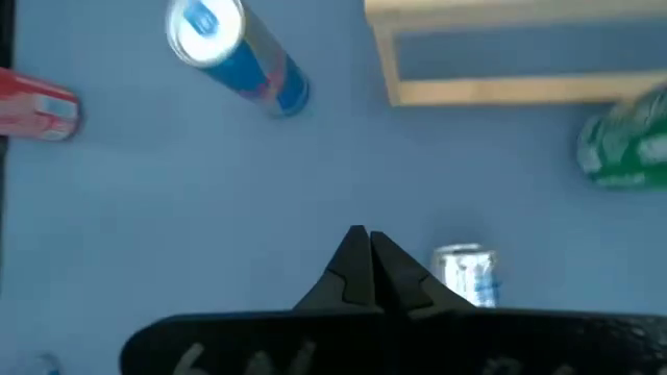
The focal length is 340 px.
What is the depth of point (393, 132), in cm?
30.5
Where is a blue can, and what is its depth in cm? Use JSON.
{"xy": [223, 42], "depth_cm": 19.7}
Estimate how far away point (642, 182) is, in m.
0.221
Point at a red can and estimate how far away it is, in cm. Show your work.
Position in the image: (38, 104)
Edges: (34, 137), (41, 81)
Size in pixels = sqrt((41 - 34)**2 + (137 - 81)**2) = 56 px
True size ~ 5.6 cm
Distance from the camera = focal length * true size / size in pixels = 340 * 5.6 / 56 = 34.0 cm
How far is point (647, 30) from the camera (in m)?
0.268
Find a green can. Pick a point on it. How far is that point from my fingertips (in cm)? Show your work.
Where the fingertips would meet: pixel (370, 246), depth ~ 10.9 cm
Green can: pixel (621, 147), depth ~ 21.6 cm
Forward = object depth - fingertip depth = 21.6 - 10.9 = 10.7 cm
Right of the fingertips ~ 17.4 cm
Down from the fingertips ~ -4.5 cm
Straight-line distance = sqrt(forward**2 + right**2 + down**2) = sqrt(10.7**2 + 17.4**2 + (-4.5)**2) = 20.9 cm
